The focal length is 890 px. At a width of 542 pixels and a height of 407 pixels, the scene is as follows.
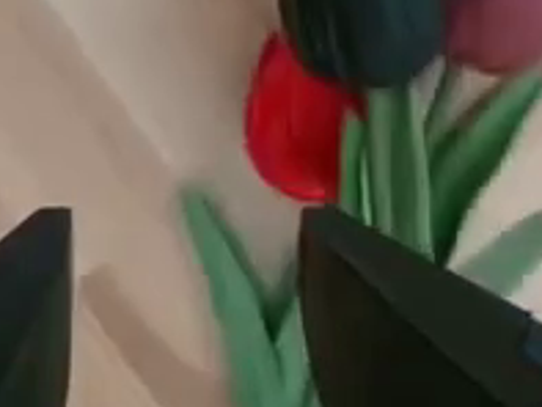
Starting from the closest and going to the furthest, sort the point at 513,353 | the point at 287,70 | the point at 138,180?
the point at 513,353 < the point at 287,70 < the point at 138,180

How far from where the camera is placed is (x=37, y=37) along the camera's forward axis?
23.5cm

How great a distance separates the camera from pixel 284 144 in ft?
0.723

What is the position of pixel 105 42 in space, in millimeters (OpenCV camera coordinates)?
(-45, -43, 236)

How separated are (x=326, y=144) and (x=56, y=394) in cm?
13.7

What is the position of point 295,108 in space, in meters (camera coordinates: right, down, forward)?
(0.005, -0.023, 0.216)

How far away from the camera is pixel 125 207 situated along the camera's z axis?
0.822 feet

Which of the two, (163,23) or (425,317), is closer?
(425,317)

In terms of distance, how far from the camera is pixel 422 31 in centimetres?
19.4

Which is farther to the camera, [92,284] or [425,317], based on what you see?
[92,284]

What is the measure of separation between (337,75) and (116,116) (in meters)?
0.072

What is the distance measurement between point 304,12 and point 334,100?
0.027m

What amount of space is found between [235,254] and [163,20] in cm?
6.7

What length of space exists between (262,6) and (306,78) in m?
0.033

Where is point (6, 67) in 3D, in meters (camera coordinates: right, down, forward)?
(-0.073, -0.037, 0.238)

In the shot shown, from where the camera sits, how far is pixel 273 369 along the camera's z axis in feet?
0.847

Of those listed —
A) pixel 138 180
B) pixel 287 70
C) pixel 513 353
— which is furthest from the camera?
pixel 138 180

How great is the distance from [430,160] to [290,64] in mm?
45

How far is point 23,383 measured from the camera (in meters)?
0.069

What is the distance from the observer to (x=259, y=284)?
0.256 metres

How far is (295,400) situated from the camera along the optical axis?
262mm

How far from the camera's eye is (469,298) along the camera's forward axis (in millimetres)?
86

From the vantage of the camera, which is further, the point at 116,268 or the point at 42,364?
the point at 116,268
